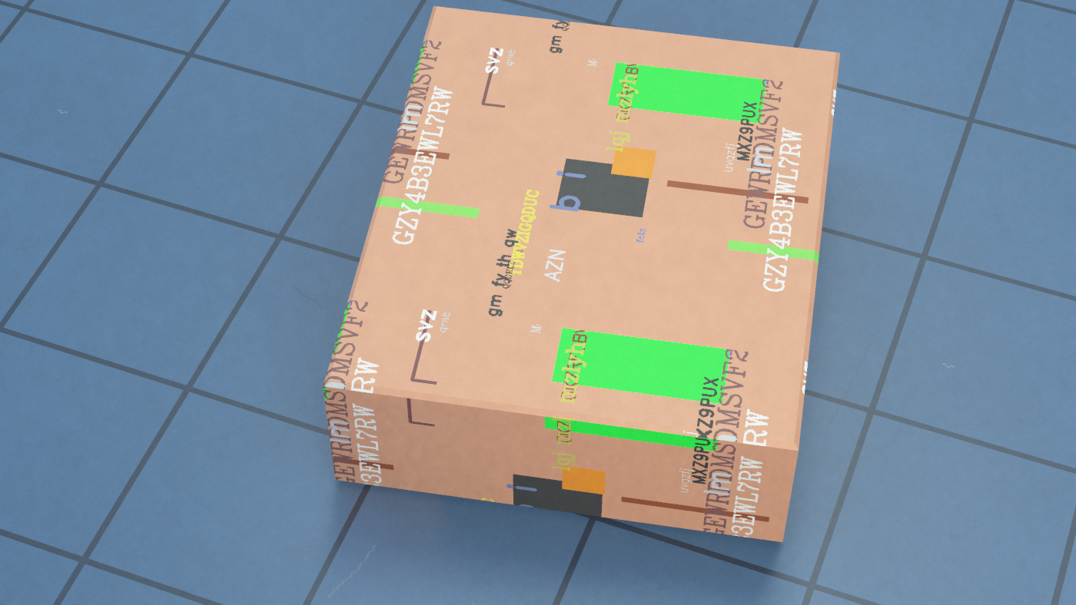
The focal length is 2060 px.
straight-line distance the spot at (328, 385) to the box @ (591, 275):
4.6cm
straight-line distance the spot at (358, 104) to the spot at (752, 530):
12.0cm
straight-line distance the spot at (121, 252) to the spot at (592, 170):
8.8cm
straight-line distance the spot at (562, 400) to the spot at (792, 401):
3.5cm
the box @ (591, 275) z distance from camera:
33.2cm
